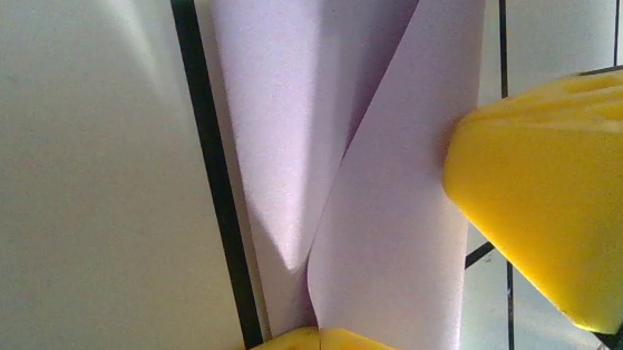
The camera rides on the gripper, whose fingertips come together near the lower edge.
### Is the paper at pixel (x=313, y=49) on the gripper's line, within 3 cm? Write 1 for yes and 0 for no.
0

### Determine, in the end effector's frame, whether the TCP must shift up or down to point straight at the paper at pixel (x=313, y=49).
up

